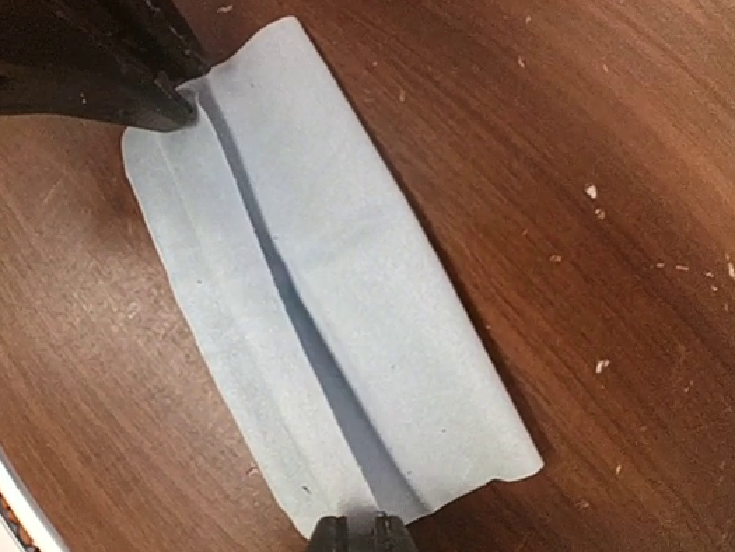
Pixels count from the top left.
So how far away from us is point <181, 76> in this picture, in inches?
Roughly 4.4 inches.
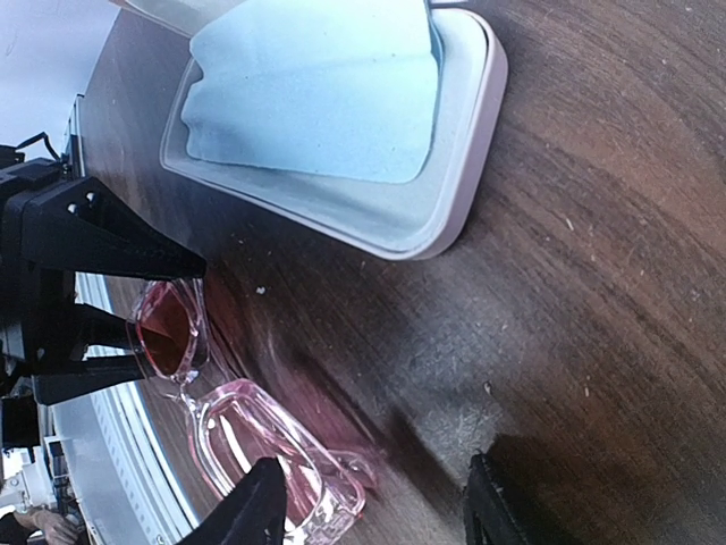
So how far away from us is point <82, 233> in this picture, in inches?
Roughly 4.5 inches.
